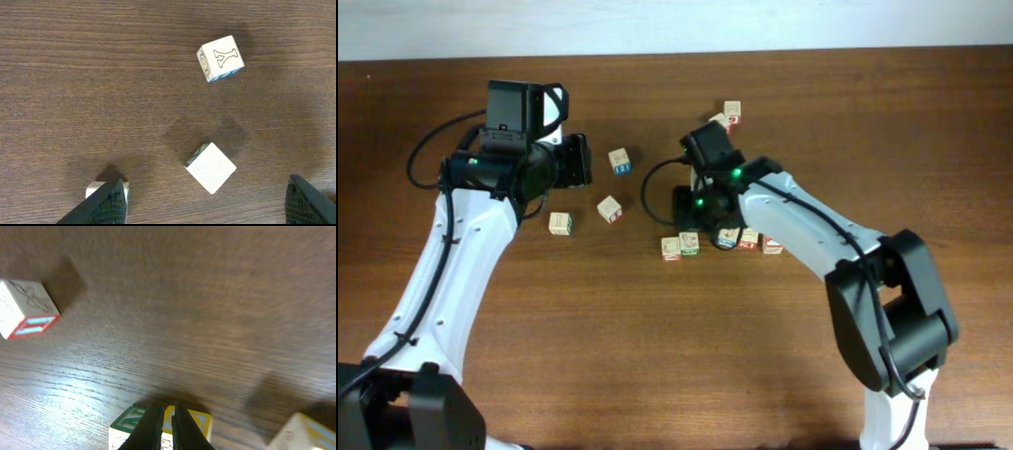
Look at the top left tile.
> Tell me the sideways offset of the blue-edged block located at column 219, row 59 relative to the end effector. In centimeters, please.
right: 1.1 cm
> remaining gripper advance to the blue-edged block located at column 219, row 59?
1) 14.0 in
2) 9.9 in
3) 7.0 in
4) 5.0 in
3)
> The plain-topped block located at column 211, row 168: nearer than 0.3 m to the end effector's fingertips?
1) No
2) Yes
2)
